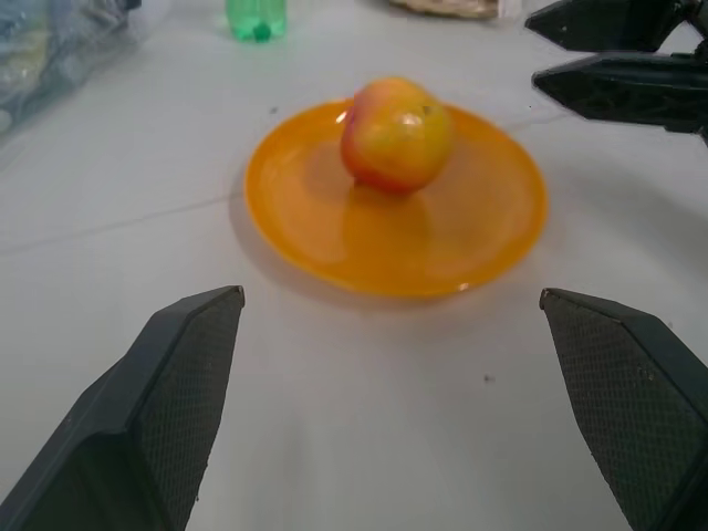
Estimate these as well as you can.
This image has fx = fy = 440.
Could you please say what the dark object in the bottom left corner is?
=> A gripper finger
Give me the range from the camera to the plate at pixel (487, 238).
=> ~0.274 meters
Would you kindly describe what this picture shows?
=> A red and yellow fruit sits on an orange plate on a white surface, with dark gripper fingers at the lower left and right and other items partly visible near the top.
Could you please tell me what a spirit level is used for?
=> A spirit level is used to check whether a surface is perfectly horizontal or vertical.
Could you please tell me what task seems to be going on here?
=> Picking or placing a fruit
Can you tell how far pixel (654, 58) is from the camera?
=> ~0.175 meters
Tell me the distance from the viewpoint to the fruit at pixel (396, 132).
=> ~0.260 meters
